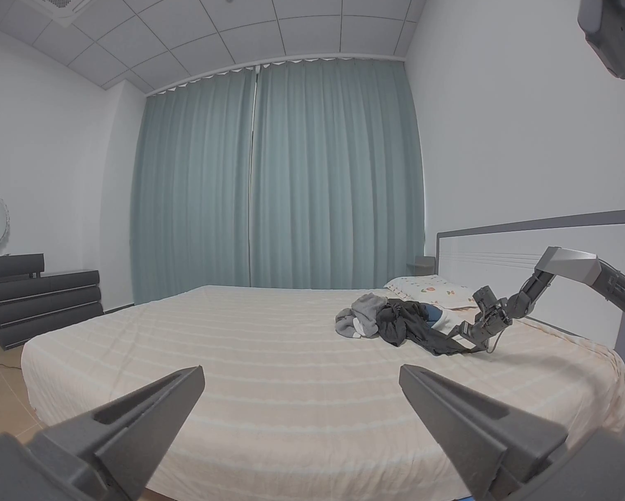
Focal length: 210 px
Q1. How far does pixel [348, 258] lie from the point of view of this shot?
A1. About 197.3 centimeters.

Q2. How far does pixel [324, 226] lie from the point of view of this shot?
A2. About 198.3 centimeters.

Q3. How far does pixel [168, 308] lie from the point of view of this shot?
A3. About 95.5 centimeters.

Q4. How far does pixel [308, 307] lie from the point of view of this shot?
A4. About 110.8 centimeters.

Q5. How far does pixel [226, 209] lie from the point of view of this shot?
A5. About 203.1 centimeters.

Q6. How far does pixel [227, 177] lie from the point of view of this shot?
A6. About 202.9 centimeters.

